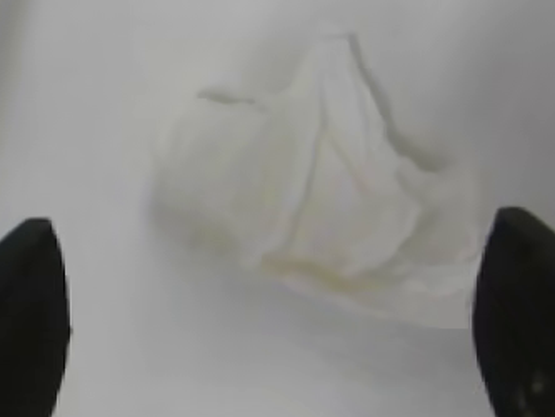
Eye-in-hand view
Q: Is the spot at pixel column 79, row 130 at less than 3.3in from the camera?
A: Nope
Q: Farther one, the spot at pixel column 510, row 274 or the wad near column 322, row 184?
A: The wad near column 322, row 184
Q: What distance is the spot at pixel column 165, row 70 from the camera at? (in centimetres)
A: 15.8cm
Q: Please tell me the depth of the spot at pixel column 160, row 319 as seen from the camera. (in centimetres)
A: 18.4cm
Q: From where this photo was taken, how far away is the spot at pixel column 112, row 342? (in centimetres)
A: 18.8cm
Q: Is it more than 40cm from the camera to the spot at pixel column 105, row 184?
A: Nope
